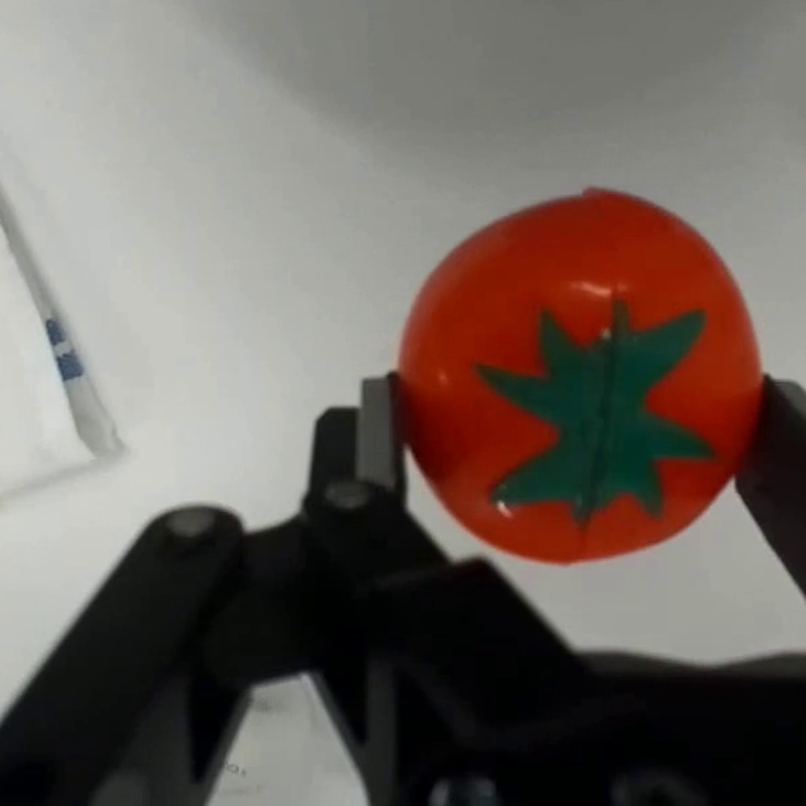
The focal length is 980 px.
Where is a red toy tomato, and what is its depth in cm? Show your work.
Location: (590, 244)
Opposite edges: (528, 208), (630, 552)
Span in the image = √((630 - 528)² + (552 - 208)²) = 359 px
Actual span ≈ 5.6 cm
Depth = focal length · actual span / span in the image = 980 · 5.6 / 359 = 15.3 cm
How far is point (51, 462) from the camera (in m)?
0.348
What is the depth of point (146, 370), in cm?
35.6
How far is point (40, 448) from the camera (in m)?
0.347
